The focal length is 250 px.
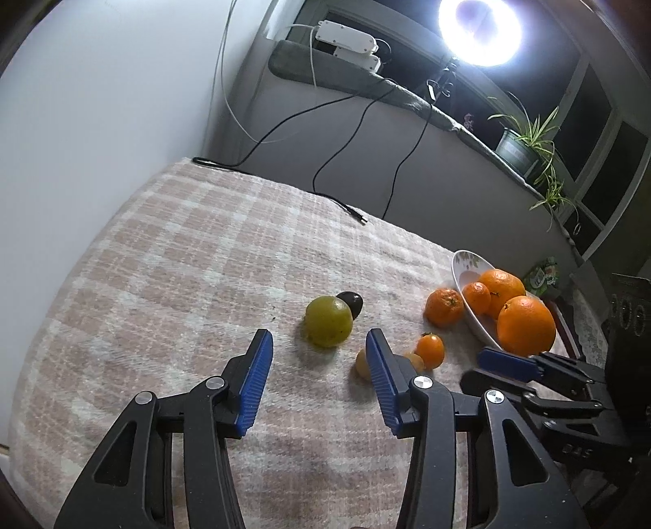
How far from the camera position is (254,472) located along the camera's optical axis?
9.4 cm

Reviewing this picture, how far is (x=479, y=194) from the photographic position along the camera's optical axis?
0.573 m

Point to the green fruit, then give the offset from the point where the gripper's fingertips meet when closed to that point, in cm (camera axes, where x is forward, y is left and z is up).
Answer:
[328,321], offset (2.6, -0.5, 0.3)

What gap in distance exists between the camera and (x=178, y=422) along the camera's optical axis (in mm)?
61

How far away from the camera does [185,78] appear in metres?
0.197

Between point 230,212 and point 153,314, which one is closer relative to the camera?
point 153,314

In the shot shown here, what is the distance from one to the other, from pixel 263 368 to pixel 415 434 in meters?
0.066

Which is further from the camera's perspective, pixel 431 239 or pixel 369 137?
pixel 431 239

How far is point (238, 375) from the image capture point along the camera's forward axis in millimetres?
83

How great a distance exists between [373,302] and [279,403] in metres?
0.124

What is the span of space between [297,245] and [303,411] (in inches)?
5.63

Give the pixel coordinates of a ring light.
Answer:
(479, 28)

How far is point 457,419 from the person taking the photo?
0.200 feet

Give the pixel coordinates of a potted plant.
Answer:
(525, 141)

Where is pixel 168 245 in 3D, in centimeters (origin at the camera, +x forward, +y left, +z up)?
(17.0, 12.0, 2.0)

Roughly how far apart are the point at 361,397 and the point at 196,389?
0.114 metres

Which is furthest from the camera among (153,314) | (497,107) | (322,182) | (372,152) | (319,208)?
(497,107)

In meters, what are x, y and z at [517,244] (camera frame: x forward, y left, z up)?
(0.698, -0.713, 0.095)

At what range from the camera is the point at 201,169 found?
25.3 cm

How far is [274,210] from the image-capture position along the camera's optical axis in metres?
0.254
